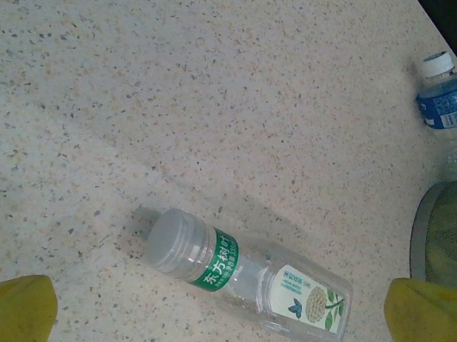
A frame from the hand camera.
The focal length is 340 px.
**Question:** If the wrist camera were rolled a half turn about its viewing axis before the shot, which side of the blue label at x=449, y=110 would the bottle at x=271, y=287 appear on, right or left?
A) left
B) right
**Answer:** B)

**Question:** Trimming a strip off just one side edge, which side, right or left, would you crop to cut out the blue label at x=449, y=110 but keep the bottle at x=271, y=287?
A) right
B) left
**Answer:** A)

